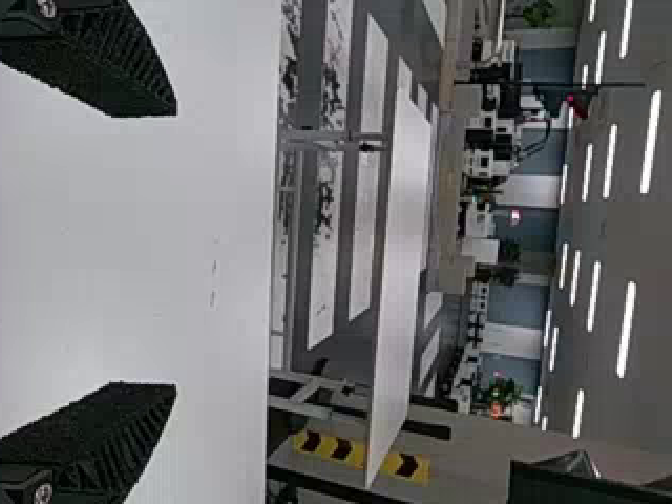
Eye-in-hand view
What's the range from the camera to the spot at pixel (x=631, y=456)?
258.5 centimetres
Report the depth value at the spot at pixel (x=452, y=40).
594.4 centimetres
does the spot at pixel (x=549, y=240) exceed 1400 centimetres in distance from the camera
no
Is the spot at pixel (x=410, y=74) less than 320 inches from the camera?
yes
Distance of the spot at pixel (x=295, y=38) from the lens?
218.9 centimetres
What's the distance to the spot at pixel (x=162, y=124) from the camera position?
43.7 centimetres
